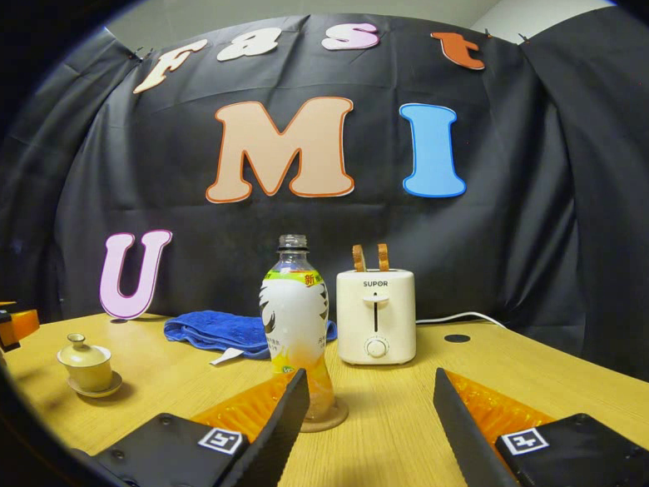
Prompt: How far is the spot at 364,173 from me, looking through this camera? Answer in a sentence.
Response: Its depth is about 60.3 centimeters.

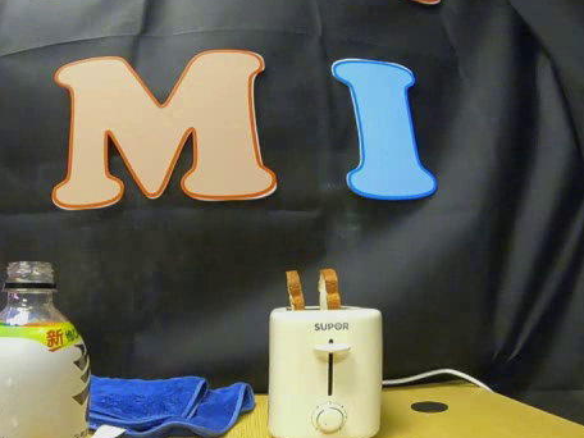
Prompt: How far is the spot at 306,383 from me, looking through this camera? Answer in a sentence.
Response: Its depth is about 39.5 centimeters.

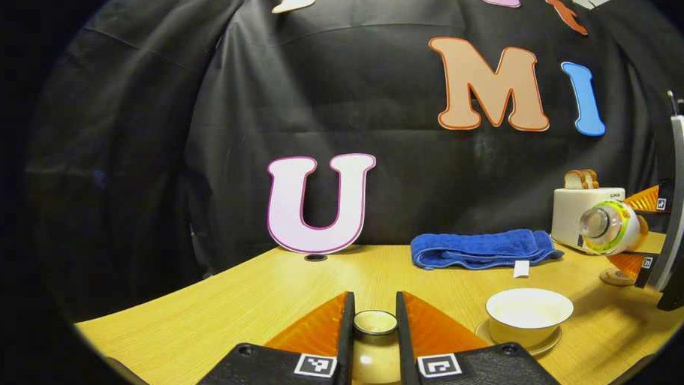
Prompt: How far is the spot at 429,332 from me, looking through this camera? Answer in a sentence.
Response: Its depth is about 9.3 centimeters.

